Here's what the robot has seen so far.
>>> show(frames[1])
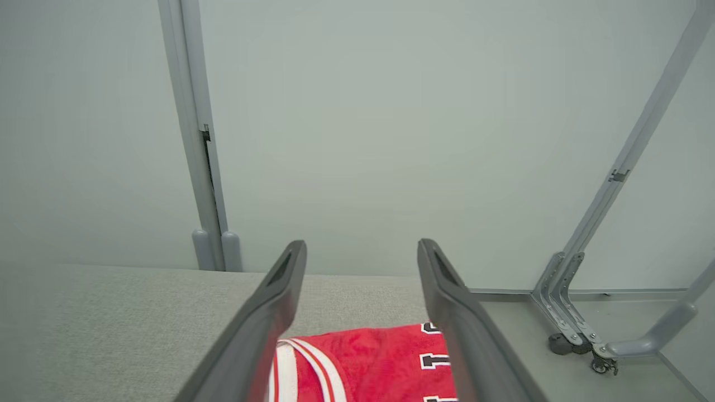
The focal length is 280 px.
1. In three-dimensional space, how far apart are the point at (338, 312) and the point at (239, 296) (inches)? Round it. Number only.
5
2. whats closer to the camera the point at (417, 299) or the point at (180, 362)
point at (180, 362)
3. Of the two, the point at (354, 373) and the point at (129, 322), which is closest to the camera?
point at (354, 373)
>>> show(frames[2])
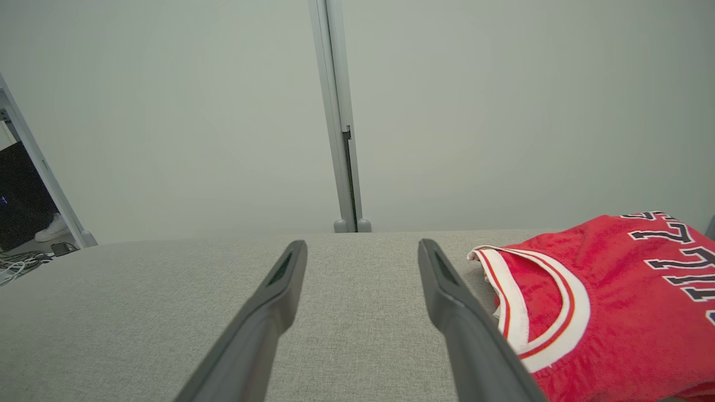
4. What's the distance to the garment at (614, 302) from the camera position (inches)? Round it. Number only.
8
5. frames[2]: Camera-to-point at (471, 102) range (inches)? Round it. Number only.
25
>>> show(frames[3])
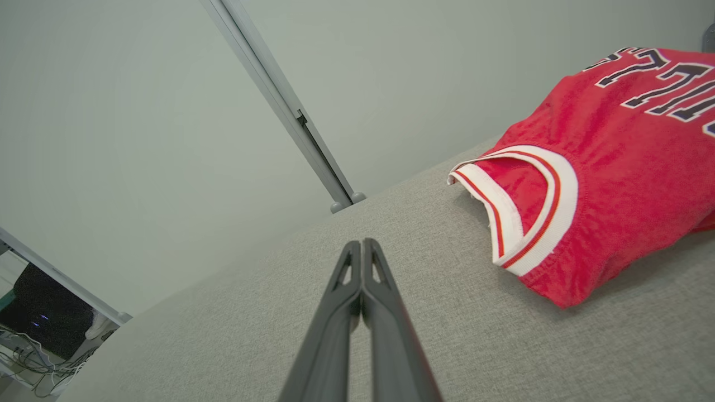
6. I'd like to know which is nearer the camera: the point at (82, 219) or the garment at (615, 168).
garment at (615, 168)
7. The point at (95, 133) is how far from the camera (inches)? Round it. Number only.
27
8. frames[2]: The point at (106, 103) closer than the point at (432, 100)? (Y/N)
N
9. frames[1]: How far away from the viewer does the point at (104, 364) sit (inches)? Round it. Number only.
10
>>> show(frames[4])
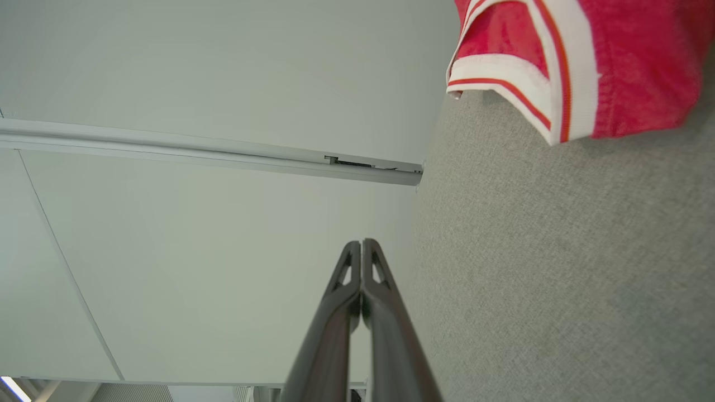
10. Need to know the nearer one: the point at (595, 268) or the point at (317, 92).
point at (595, 268)
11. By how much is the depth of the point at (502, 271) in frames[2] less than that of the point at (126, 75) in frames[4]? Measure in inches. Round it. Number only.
13
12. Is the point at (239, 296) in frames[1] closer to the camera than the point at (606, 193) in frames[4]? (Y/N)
N
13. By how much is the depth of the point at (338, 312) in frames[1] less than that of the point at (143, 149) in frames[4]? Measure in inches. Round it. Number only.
10
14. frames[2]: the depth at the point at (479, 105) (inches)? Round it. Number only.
25
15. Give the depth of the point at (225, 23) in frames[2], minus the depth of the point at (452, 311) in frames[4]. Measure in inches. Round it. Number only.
14
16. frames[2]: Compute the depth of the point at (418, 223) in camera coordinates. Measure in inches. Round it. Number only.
30
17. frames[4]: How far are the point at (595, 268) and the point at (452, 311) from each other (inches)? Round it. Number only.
7
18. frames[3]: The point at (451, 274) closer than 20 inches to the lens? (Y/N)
Y
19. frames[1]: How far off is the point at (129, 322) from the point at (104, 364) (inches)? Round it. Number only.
2
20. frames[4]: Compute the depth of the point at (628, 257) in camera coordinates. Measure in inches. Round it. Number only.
5
